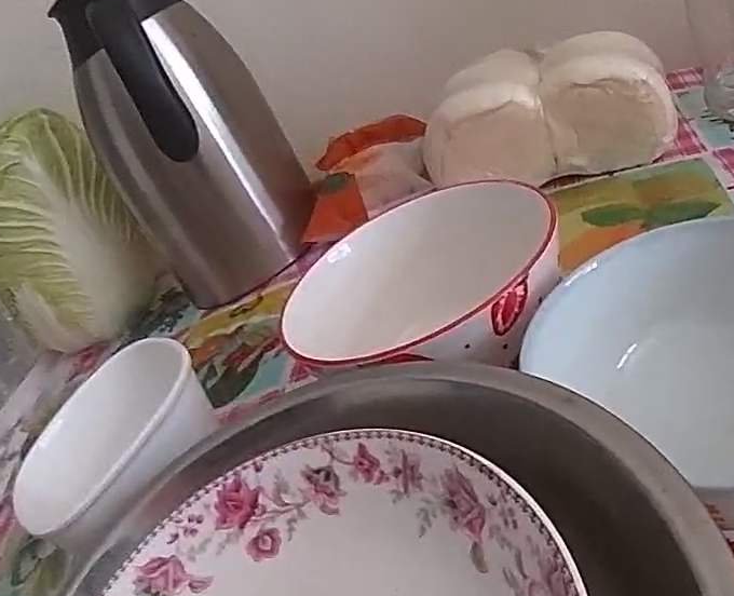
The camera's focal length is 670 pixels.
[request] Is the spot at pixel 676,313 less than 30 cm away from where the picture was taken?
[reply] Yes.
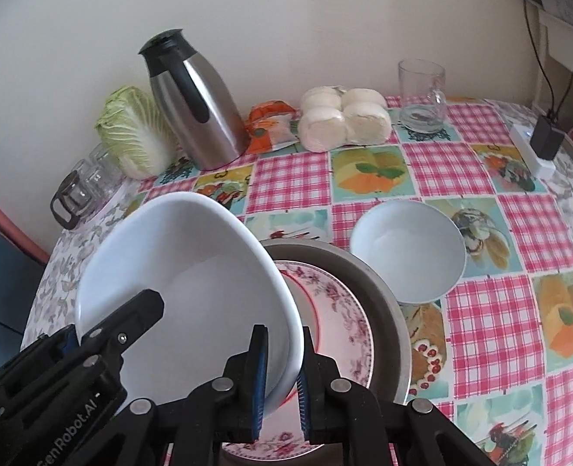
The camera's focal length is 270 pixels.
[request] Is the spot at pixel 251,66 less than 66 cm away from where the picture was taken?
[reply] Yes.
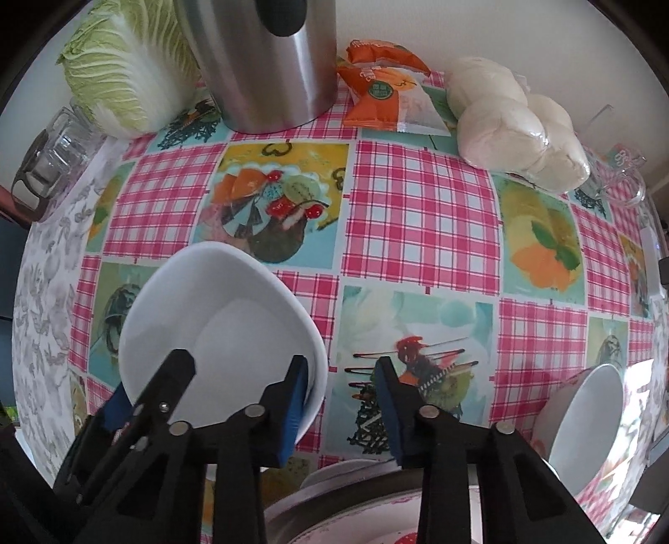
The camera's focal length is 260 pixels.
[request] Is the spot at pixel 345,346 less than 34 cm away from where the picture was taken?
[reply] Yes.
